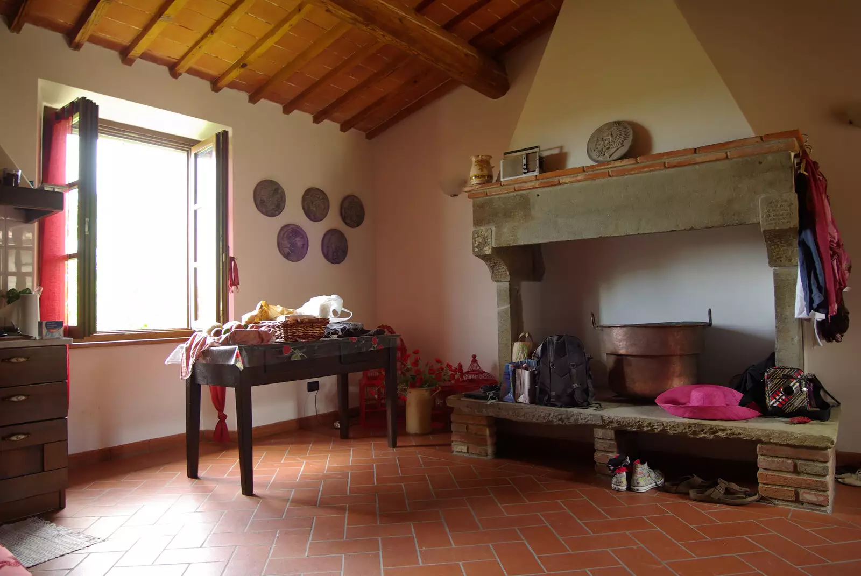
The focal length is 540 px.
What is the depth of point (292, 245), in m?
5.02
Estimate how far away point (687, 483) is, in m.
3.16
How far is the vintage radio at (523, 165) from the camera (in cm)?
398.2
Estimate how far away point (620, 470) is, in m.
3.18
